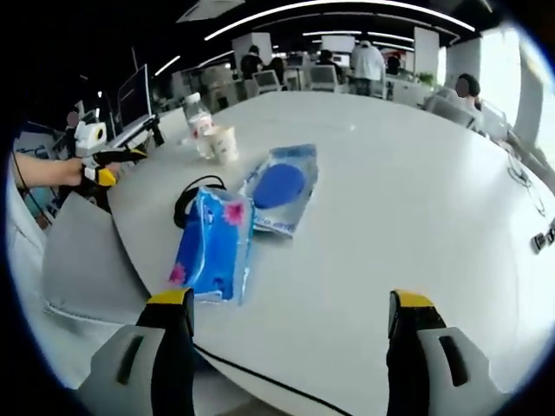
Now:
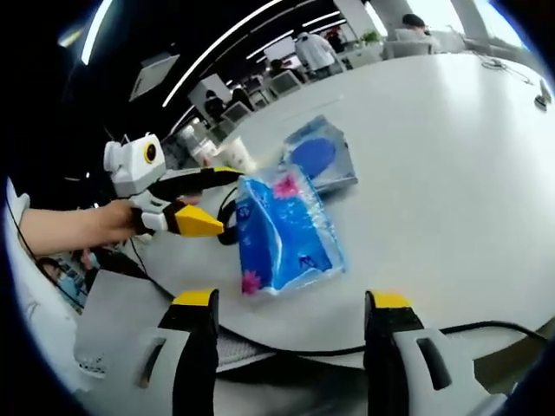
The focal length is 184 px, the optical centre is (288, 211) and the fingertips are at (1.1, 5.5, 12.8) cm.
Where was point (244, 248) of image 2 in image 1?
[183, 244]
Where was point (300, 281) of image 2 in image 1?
[206, 296]
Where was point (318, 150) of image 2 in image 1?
[289, 180]
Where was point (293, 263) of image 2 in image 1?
[209, 279]
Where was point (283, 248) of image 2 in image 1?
[205, 264]
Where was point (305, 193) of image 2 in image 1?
[244, 227]
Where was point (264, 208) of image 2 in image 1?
[205, 227]
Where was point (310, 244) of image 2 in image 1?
[226, 272]
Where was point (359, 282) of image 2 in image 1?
[242, 320]
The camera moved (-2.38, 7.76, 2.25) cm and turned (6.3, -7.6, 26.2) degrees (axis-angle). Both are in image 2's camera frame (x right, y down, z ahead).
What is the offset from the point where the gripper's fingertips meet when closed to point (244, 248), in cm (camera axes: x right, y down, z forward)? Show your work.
In image 1: (183, 244)
Lens distortion: too large to triangulate
Depth: about 19.8 cm
Right of the camera: about -4.9 cm
Down from the camera: about 4.1 cm
Offset = (right, down, depth) - fingertips = (-4.9, 4.1, 19.8) - (1.1, 5.5, 12.8) = (-6.0, -1.4, 7.0) cm
Between the fingers? no
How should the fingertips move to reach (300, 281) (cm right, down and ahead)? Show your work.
In image 1: (206, 296)
Lens distortion: too large to triangulate
Depth: about 14.1 cm
Right of the camera: about 1.0 cm
Down from the camera: about 5.7 cm
Offset = (right, down, depth) - fingertips = (1.0, 5.7, 14.1) - (1.1, 5.5, 12.8) = (-0.1, 0.2, 1.3) cm
Between the fingers? maybe
